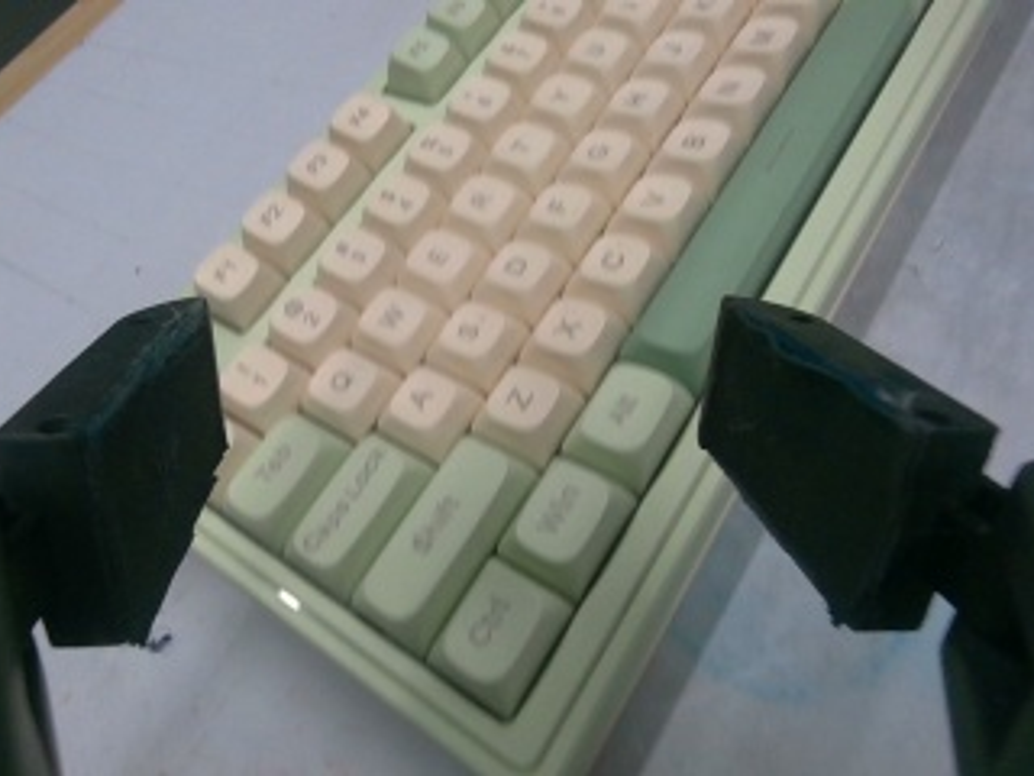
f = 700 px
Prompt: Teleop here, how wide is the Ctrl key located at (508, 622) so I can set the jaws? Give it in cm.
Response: 1.6 centimetres.

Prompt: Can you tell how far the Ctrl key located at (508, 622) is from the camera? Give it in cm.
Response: 12.0 centimetres.

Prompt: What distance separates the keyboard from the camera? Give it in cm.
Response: 16.4 centimetres.

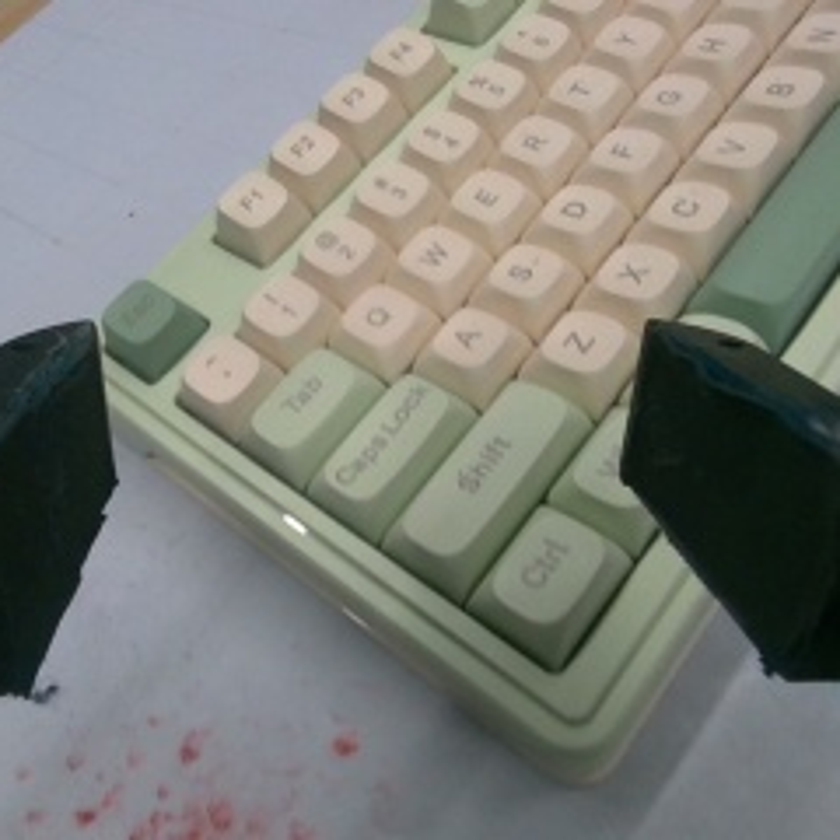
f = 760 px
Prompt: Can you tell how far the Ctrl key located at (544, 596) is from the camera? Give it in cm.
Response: 11.9 centimetres.

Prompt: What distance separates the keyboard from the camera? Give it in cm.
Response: 16.3 centimetres.

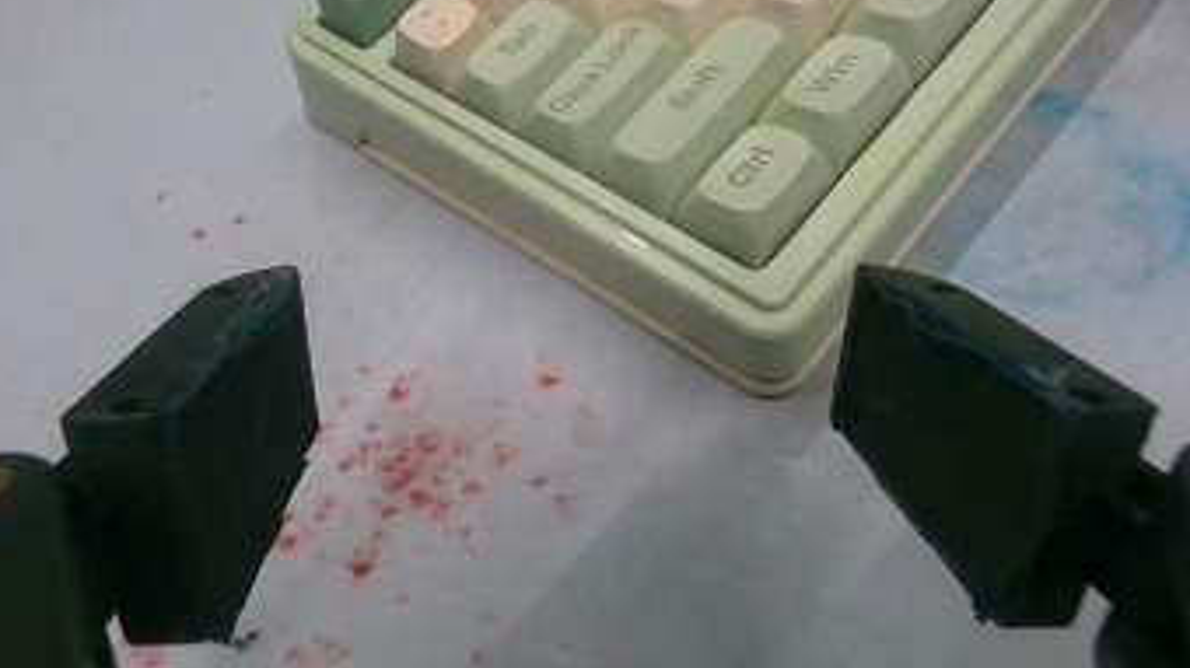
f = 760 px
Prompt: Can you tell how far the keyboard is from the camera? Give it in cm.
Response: 13.1 centimetres.

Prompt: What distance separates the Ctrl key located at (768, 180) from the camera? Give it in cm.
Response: 12.2 centimetres.

